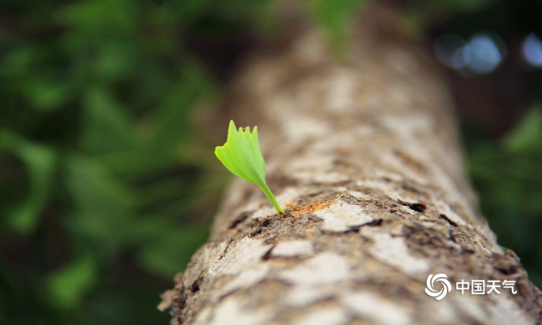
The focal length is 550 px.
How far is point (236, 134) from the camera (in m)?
0.185
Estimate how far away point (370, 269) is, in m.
0.167
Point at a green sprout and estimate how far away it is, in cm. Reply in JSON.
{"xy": [246, 158], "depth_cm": 19.1}
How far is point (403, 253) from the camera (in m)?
0.175
